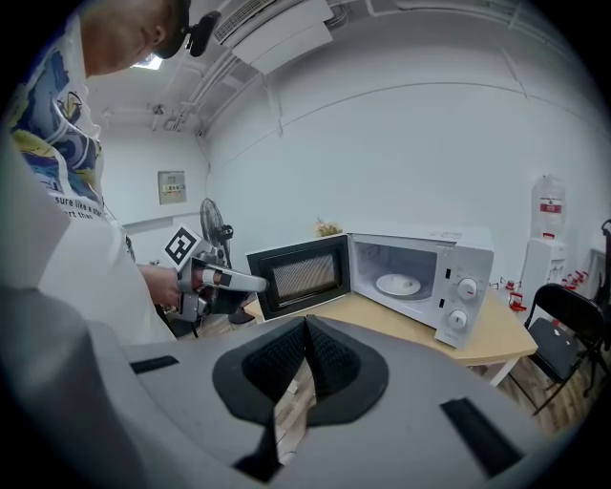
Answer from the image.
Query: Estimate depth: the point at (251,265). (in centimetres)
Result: 39.7 cm from the camera.
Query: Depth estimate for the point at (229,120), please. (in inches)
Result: 65.9 in or so.
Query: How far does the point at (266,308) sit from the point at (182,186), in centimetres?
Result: It comes to 264.4 cm.
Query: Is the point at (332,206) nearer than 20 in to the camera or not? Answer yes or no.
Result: no
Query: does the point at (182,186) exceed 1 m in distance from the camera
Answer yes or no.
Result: yes
